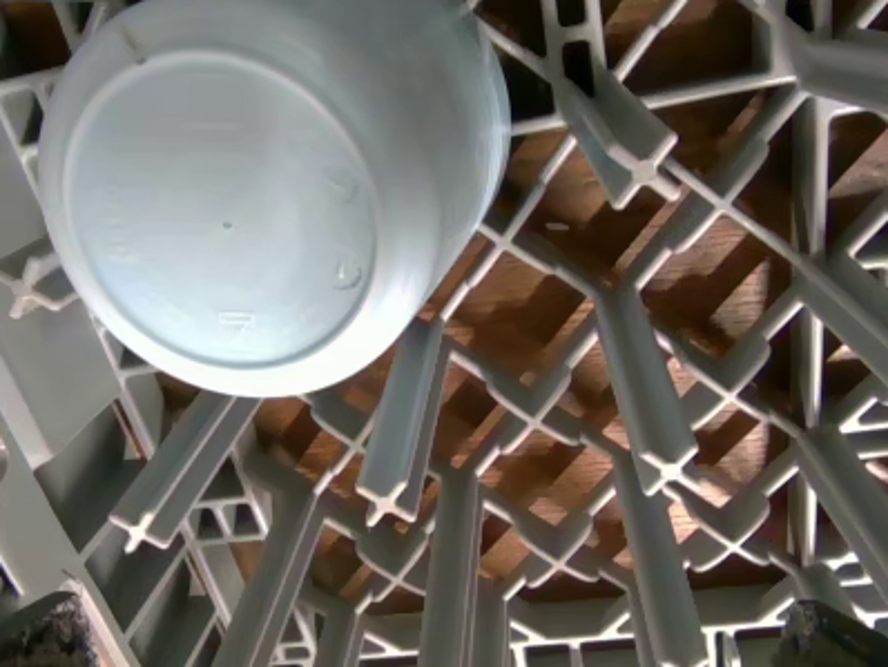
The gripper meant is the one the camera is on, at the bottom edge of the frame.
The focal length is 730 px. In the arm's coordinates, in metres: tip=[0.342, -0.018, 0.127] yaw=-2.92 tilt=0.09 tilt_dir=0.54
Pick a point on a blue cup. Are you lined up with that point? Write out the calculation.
Blue cup: at (273, 184)
Spot straight below the gripper: (474, 287)
Gap right in the image ≈ -0.024 m
Gap up in the image ≈ 0.054 m
Image right, in the arm's axes = (cos(yaw), sin(yaw)) = (cos(-2.92), sin(-2.92)) = (-0.976, -0.220)
Image up, in the arm's axes = (-sin(yaw), cos(yaw)) = (0.220, -0.976)
Move = gap right · image right + gap up · image up = -0.024 · (-0.976, -0.220) + 0.054 · (0.220, -0.976) = (0.035, -0.047) m
New position = tip + move = (0.342, -0.018) + (0.035, -0.047) = (0.377, -0.065) m
Length of the move = √(0.035² + (-0.047)²) = 0.059 m
Lined up (within 0.02 m)? 0.059 ≥ 0.02, so no
